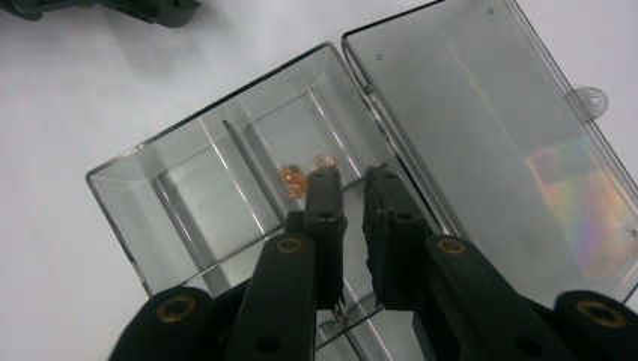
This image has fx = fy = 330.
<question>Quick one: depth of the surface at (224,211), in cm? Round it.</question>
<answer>roughly 18cm</answer>
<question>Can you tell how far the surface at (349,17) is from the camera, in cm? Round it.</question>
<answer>roughly 19cm</answer>
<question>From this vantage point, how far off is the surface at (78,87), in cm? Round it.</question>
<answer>roughly 19cm</answer>
